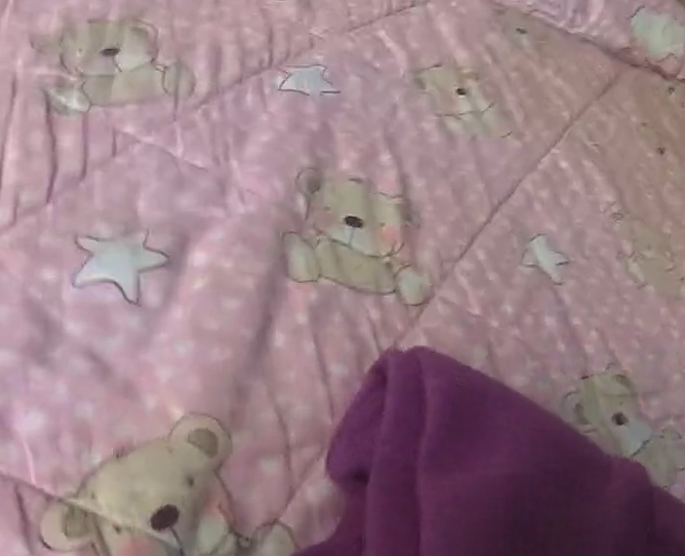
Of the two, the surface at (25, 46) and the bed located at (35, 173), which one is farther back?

surface at (25, 46)

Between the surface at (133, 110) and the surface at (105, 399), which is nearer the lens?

surface at (105, 399)

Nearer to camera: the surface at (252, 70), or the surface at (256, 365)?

surface at (256, 365)

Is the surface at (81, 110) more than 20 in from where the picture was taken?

No

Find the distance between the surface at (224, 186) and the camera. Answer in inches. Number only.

9.3

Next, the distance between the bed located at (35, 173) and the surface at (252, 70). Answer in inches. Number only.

4.3

